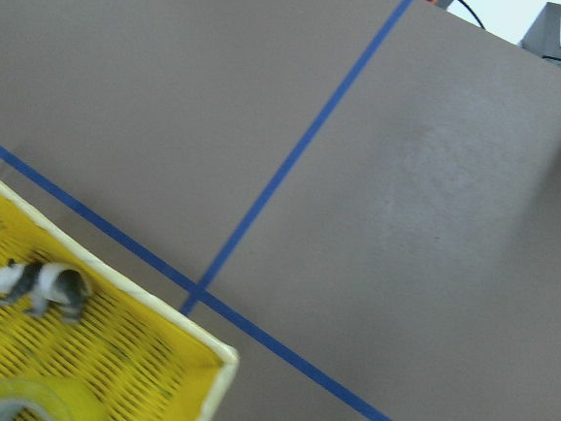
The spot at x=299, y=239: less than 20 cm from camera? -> No.
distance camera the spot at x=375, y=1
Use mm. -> 495 mm.
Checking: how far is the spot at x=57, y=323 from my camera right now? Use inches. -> 15.6 in.
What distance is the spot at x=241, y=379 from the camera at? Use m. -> 0.383 m.
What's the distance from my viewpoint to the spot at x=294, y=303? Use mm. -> 401 mm.
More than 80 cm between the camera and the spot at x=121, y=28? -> No.
